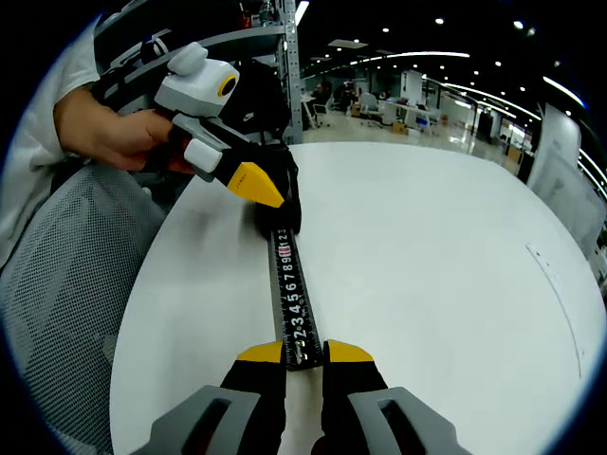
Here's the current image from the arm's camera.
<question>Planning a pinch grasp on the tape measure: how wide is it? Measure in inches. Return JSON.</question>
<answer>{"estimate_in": 0.9}</answer>
